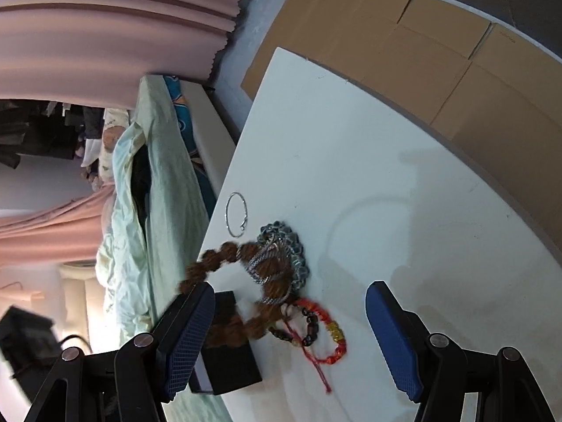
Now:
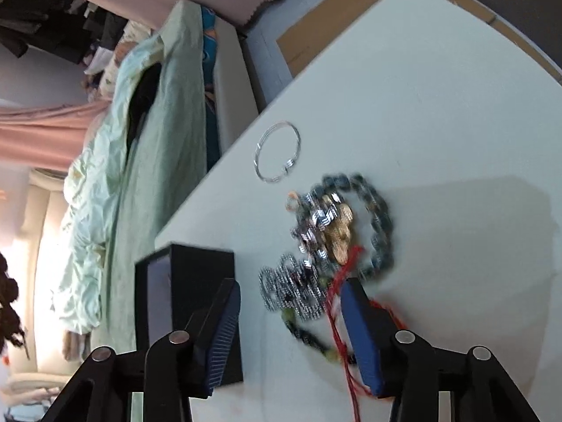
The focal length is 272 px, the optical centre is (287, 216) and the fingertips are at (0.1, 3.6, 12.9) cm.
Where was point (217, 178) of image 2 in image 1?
[209, 241]
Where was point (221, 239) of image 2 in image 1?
[224, 285]
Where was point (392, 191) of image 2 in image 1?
[297, 228]
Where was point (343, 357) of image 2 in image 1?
[298, 341]
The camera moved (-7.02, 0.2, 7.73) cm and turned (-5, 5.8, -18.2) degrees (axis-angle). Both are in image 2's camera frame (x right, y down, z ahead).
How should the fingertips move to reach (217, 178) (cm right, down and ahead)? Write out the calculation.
Match in image 1: (209, 241)
Lens distortion: small
Without the rotation = (209, 241) rotated by (5, -5.8, 18.2) degrees = (178, 187)
Parallax in x = 178 − 217 = -39 px
Pixels from centre = 178 − 287 = -109 px
Depth = (focal length × move right − pixels from centre × move ahead) ÷ parallax = (272 × (-7.02) − (-109) × 7.73) ÷ (-39) = (-1909.44 − (-842.57)) ÷ (-39) = -1066.87 ÷ (-39) = 27.4 cm
Right of the camera ≈ -7.3 cm
Down from the camera ≈ -3.9 cm
Offset = (right, down, depth) − fingertips = (-7.3, -3.9, 27.4) − (0.1, 3.6, 12.9) = (-7.4, -7.5, 14.5) cm
Would the fingertips close on that exact spot? no
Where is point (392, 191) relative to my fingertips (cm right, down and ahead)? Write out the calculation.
Match in image 1: (297, 228)
Lens distortion: small
Without the rotation = (297, 228) rotated by (5, -5.8, 18.2) degrees = (269, 203)
Parallax in x = 269 − 392 = -123 px
Pixels from centre = 269 − 287 = -18 px
Depth = (focal length × move right − pixels from centre × move ahead) ÷ parallax = (272 × (-7.02) − (-18) × 7.73) ÷ (-123) = (-1909.44 − (-139.14)) ÷ (-123) = -1770.3 ÷ (-123) = 14.4 cm
Right of the camera ≈ 5.9 cm
Down from the camera ≈ -1.4 cm
Offset = (right, down, depth) − fingertips = (5.9, -1.4, 14.4) − (0.1, 3.6, 12.9) = (5.8, -5.0, 1.5) cm
Would the fingertips close on that exact spot? no
